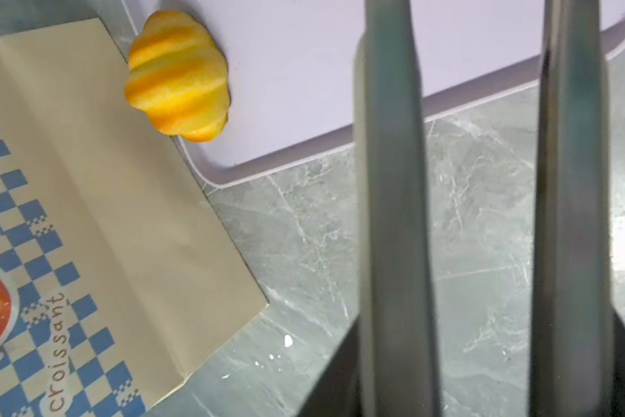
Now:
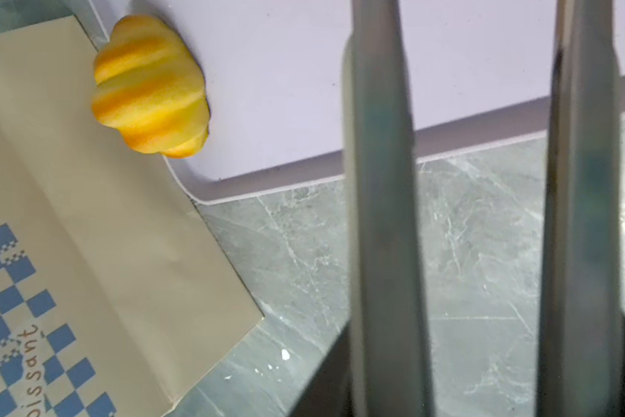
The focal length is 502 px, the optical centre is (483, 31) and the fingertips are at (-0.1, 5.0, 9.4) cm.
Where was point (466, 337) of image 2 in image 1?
[466, 292]
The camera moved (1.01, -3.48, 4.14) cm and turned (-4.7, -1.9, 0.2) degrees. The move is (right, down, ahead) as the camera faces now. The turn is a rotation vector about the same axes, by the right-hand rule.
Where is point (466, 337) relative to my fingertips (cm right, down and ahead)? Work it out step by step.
Same point in image 1: (466, 292)
Lens distortion: small
Without the rotation = (466, 292) rotated by (4.7, 1.9, -0.2) degrees = (484, 242)
Parallax in y = 242 - 337 = -95 px
Pixels from centre = 242 - 31 = 211 px
Depth = (focal length * move down - pixels from centre * move ahead) / parallax = (502 * (-3.48) - 211 * 4.14) / (-95) = (-1746.96 - 873.54) / (-95) = -2620.5 / (-95) = 27.6 cm
Right of the camera: about -1.0 cm
Down from the camera: about 15.8 cm
From the fingertips = (right, down, depth) - fingertips = (-1.0, 15.8, 27.6) - (-0.1, 5.0, 9.4) = (-0.9, 10.8, 18.2) cm
If I closed now, would that point be between the fingertips? no
